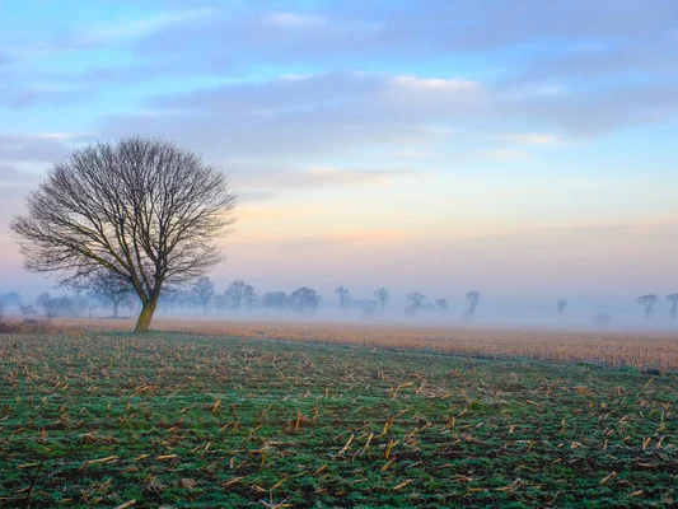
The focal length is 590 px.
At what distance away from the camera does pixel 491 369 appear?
23241 mm

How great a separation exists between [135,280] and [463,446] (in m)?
34.1

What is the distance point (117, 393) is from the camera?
14.5 m

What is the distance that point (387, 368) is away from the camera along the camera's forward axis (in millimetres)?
22486

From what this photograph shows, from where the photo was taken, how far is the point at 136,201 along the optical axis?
130 feet

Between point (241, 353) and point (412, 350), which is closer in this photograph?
point (241, 353)

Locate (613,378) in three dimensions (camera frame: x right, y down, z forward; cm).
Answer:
(1006, 455, 2160)

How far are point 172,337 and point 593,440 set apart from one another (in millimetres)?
29648

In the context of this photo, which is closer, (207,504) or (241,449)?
(207,504)

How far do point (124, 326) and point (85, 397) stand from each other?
182 ft

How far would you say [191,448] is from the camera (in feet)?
32.1

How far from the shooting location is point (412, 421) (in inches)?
490

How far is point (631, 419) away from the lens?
13.4 meters

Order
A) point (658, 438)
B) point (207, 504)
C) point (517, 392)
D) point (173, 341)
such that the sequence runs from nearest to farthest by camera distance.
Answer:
1. point (207, 504)
2. point (658, 438)
3. point (517, 392)
4. point (173, 341)

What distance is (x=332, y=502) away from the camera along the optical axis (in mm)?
7605

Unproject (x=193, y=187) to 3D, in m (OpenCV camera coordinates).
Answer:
(-10.09, -4.64, 41.02)

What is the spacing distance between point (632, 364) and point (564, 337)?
40073 millimetres

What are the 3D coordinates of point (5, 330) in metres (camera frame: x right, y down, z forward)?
(-22.26, 5.06, 39.35)

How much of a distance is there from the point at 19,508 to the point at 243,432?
4.56 meters

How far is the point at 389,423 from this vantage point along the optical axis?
12.0m

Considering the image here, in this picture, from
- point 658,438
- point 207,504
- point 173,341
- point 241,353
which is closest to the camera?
point 207,504

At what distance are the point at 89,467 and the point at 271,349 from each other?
819 inches

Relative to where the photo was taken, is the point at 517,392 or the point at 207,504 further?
the point at 517,392
